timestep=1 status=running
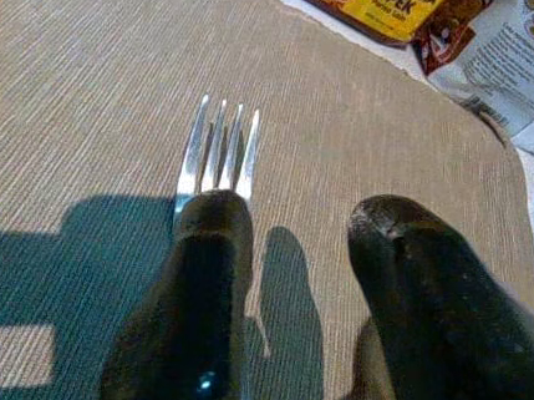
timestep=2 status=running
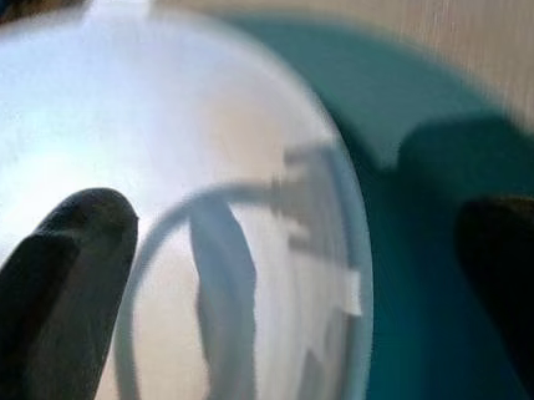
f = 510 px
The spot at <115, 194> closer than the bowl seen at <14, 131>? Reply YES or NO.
YES.
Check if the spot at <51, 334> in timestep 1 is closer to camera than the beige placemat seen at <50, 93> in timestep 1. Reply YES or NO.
YES.
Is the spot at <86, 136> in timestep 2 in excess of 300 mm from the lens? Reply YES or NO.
NO.
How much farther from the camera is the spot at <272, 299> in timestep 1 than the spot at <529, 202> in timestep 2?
61 mm.
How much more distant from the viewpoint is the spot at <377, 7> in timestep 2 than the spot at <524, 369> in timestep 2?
Around 134 mm.
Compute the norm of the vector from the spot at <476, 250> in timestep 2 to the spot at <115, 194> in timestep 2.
Around 72 mm.
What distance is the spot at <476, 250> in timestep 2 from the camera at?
Around 97 mm.
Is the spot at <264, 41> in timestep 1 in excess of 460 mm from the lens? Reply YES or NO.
NO.
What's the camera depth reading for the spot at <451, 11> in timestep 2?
Around 208 mm.
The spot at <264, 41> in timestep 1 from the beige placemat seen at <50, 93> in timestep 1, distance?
Around 109 mm.
